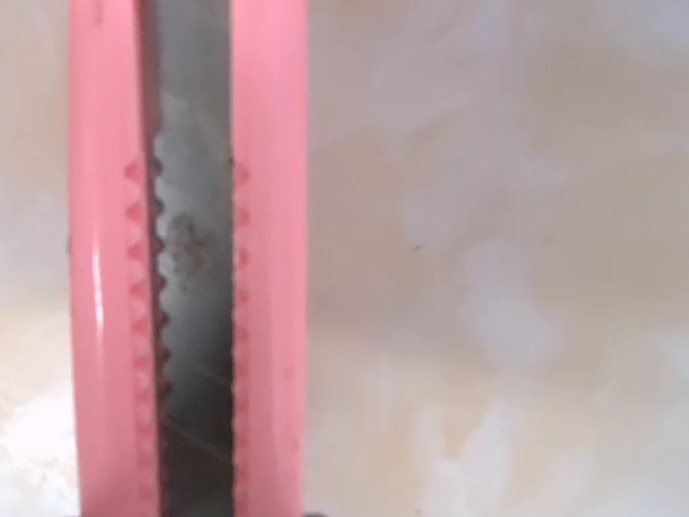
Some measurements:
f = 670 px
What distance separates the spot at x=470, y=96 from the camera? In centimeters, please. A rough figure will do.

13 cm

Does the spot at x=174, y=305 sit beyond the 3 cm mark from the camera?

yes

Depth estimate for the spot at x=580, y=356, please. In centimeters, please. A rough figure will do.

15 cm

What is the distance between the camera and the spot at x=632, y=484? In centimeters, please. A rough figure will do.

16 cm

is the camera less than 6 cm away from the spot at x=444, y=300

no

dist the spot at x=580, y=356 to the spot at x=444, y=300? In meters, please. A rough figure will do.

0.03 m

